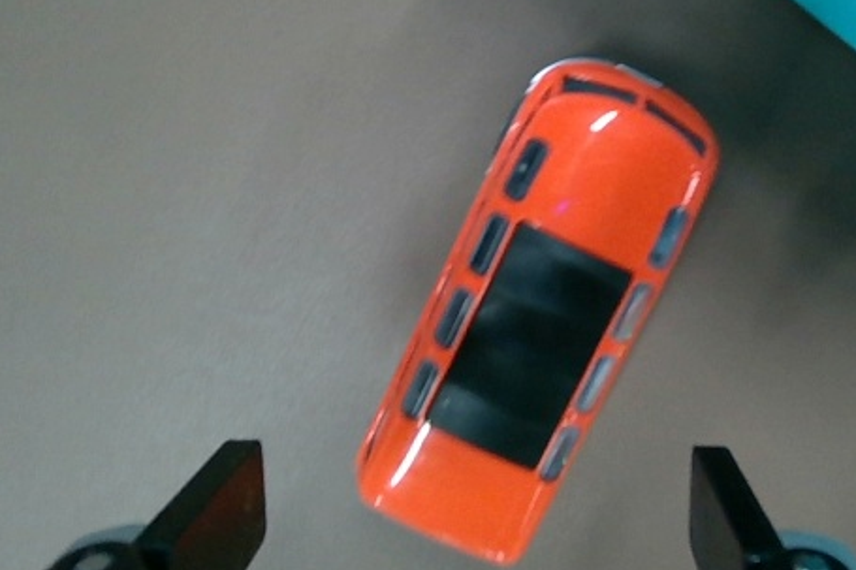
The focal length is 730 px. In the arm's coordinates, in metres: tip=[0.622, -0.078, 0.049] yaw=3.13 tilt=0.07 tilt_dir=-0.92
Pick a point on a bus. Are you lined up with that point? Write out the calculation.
Bus: pixel (542, 360)
Spot straight below the gripper: (483, 461)
Error right in the picture ~ 0.014 m
Error up in the picture ~ 0.024 m
Picture right, in the arm's axes = (cos(yaw), sin(yaw)) = (cos(3.13), sin(3.13)) = (-1.000, 0.012)
Picture up, in the arm's axes = (-sin(yaw), cos(yaw)) = (-0.012, -1.000)
Move = error right * picture right + error up * picture up = 0.014 * (-1.000, 0.012) + 0.024 * (-0.012, -1.000) = (-0.014, -0.024) m
Target = tip + move = (0.622, -0.078) + (-0.014, -0.024) = (0.608, -0.102) m
Length of the move = sqrt((-0.014)**2 + (-0.024)**2) = 0.028 m
Lined up (within 0.02 m)? 0.028 >= 0.02, so no
